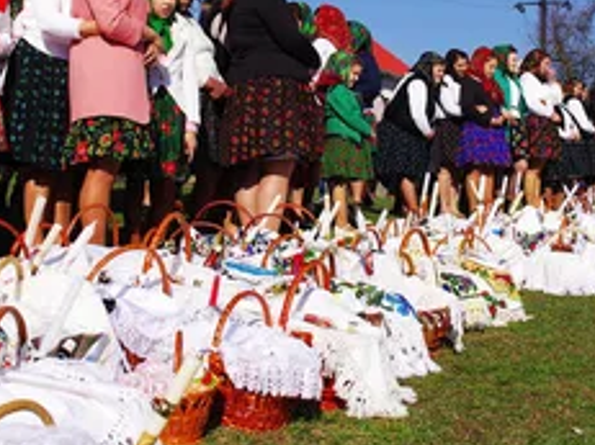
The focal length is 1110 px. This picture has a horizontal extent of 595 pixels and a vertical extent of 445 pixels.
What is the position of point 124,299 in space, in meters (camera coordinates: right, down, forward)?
(-0.56, 0.25, 3.71)

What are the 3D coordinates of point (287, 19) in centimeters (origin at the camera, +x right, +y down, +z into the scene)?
(-6, -118, 635)

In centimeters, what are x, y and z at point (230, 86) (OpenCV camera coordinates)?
(-40, -82, 661)

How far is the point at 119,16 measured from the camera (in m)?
5.30

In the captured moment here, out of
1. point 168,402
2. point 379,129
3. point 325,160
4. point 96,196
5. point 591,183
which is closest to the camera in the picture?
point 168,402

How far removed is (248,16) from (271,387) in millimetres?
3342

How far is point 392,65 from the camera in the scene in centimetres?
5132

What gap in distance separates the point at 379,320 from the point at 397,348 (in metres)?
0.20

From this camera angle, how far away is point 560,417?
12.9 ft

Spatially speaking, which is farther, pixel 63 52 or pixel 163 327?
pixel 63 52

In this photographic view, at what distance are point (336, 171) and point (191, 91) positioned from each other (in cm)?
234

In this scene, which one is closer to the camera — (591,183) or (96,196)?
(96,196)

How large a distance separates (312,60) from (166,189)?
114 cm

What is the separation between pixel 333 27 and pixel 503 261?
2.81 m

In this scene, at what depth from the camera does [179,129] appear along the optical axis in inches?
251

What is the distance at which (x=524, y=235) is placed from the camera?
7.70m

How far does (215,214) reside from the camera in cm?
825

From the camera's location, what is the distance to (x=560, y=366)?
4759mm

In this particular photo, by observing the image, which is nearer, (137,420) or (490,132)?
(137,420)

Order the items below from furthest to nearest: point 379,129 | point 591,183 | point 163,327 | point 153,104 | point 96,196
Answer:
1. point 591,183
2. point 379,129
3. point 153,104
4. point 96,196
5. point 163,327

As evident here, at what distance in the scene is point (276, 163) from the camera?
660 centimetres

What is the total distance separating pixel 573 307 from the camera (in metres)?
6.46

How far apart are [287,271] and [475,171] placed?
21.1ft
